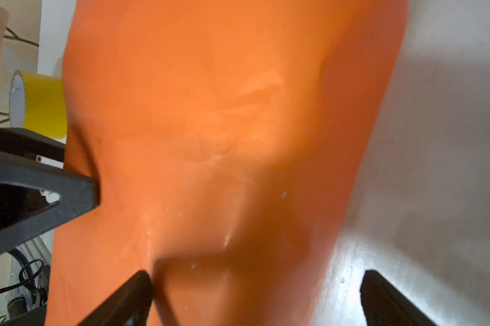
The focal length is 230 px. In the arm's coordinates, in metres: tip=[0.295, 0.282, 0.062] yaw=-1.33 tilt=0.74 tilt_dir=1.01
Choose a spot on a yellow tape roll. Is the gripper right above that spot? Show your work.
Yellow tape roll: pixel (36, 104)
Going straight down, the gripper lands at: (254, 283)
Gap right in the image ~ -0.358 m
Gap up in the image ~ 0.121 m
Image right, in the arm's axes = (cos(yaw), sin(yaw)) = (cos(-1.33), sin(-1.33)) = (0.238, -0.971)
Image up, in the arm's axes = (-sin(yaw), cos(yaw)) = (0.971, 0.238)
Move = gap right * image right + gap up * image up = -0.358 * (0.238, -0.971) + 0.121 * (0.971, 0.238) = (0.032, 0.376) m
Target = tip + move = (0.295, 0.282) + (0.032, 0.376) = (0.327, 0.658) m
Length of the move = sqrt(0.032**2 + 0.376**2) = 0.377 m
Lined up (within 0.02 m)? 0.377 >= 0.02, so no
